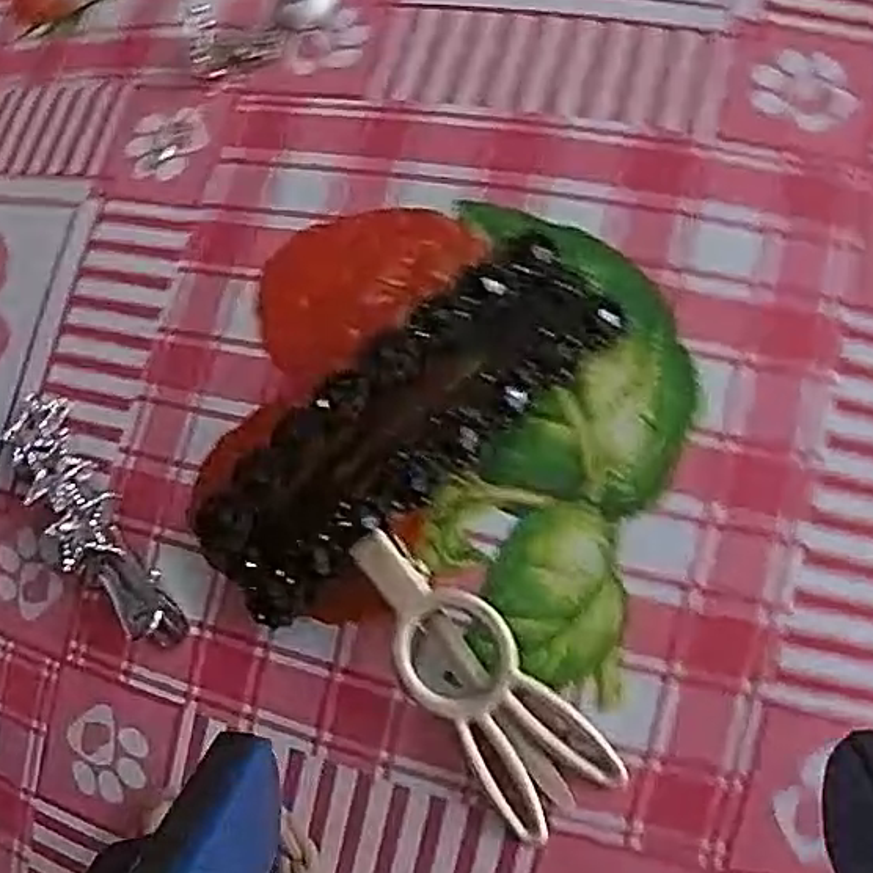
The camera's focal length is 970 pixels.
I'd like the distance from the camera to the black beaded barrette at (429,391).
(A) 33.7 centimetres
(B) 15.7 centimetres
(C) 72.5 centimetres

(B)

